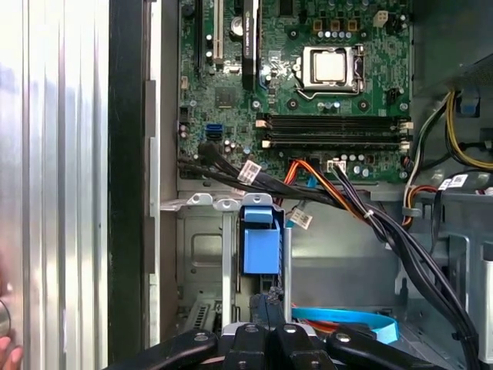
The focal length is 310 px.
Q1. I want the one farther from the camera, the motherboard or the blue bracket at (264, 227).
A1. the motherboard

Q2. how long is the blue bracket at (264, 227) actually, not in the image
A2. 4.0cm

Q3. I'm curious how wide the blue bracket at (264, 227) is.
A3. 2.2cm

